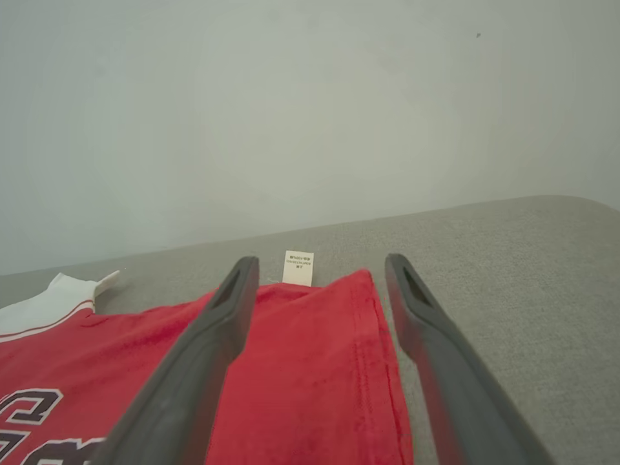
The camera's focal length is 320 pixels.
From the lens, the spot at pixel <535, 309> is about 21.6 centimeters away.
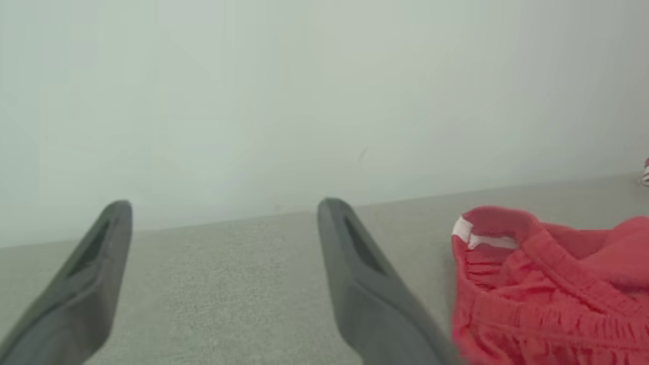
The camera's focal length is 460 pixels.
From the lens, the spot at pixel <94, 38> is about 48.0 centimeters away.
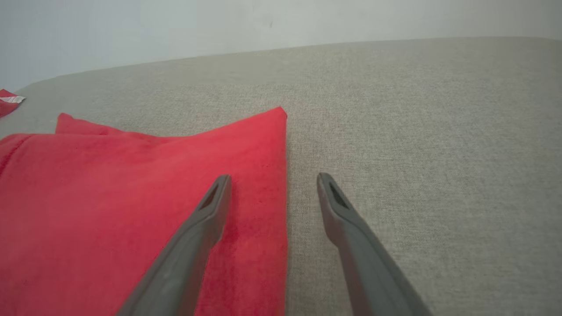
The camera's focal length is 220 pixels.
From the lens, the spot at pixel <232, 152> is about 13.9 centimeters away.
